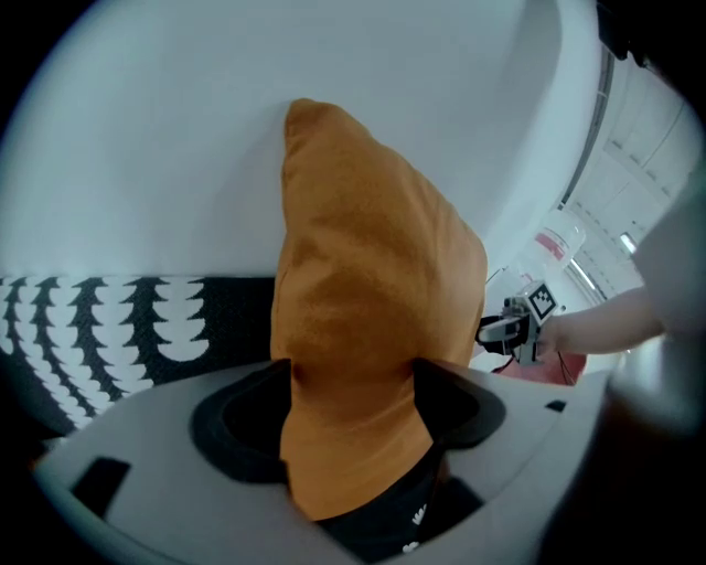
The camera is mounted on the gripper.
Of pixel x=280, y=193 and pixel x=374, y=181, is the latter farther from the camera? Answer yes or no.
No
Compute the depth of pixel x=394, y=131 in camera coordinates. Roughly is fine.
Maybe 12 cm.
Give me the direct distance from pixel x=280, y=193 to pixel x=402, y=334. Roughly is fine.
It comes to 14 cm.
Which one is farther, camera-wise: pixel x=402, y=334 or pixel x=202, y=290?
Pixel x=202, y=290, by depth.
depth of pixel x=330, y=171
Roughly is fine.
It's about 9 cm away.
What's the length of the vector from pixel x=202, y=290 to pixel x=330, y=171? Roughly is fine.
Just about 15 cm.
